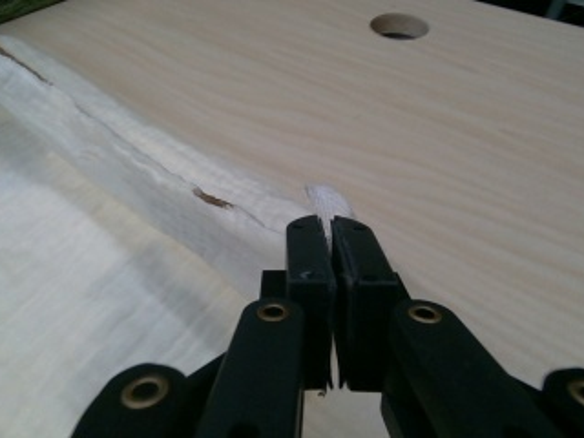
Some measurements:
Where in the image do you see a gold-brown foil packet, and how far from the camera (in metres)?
I can't tell, because I don't see any gold-brown foil packet.
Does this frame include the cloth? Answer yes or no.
Yes
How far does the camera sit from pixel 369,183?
0.220 m
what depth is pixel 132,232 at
0.201 m
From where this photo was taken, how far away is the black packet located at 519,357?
I can't find the black packet in this picture.
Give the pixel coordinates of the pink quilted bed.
I can't spot any pink quilted bed.
